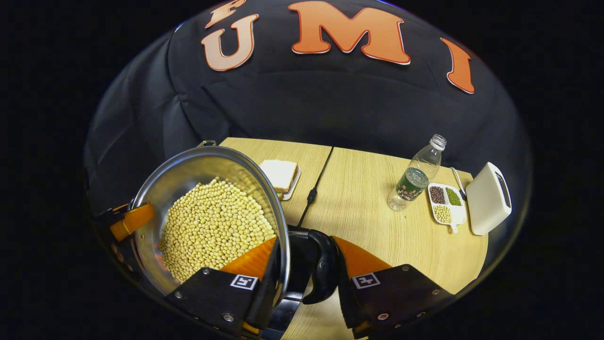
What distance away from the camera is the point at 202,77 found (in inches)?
17.19

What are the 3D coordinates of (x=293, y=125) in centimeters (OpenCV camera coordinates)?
(-3.7, -22.1, 58.5)

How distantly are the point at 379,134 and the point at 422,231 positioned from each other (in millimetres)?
404

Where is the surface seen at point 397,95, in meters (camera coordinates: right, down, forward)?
(0.305, -0.288, 0.357)

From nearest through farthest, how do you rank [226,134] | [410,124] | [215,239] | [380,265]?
[380,265], [215,239], [410,124], [226,134]

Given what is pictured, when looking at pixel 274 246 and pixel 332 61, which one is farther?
pixel 332 61

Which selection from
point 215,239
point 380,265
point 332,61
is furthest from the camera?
point 332,61

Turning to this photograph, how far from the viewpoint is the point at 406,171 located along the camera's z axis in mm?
265

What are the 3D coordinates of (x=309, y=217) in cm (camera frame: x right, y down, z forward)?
(1.5, 11.5, 33.8)

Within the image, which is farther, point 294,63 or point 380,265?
point 294,63

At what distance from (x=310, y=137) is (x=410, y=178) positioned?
441mm

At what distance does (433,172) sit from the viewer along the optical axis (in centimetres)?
21.1

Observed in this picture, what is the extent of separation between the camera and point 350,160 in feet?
1.553

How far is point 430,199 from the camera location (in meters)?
0.312

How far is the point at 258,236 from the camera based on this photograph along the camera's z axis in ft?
0.530

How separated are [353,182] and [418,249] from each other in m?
0.281

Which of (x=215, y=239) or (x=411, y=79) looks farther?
(x=411, y=79)

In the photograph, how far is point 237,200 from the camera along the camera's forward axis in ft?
0.647

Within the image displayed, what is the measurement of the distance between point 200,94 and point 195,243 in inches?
29.73

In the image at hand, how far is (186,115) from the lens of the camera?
1.920 feet

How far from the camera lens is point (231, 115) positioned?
61.6cm

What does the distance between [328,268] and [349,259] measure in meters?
0.017

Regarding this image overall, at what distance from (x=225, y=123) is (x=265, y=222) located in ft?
2.327
